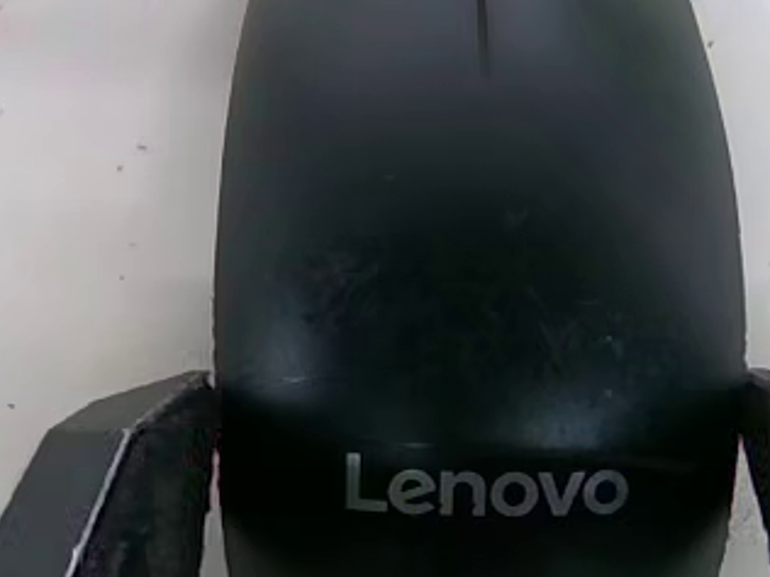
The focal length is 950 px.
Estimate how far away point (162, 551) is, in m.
0.082
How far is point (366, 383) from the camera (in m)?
0.090
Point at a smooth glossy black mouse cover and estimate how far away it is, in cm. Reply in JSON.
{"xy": [483, 312], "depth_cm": 9.1}
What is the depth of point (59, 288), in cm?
12.0
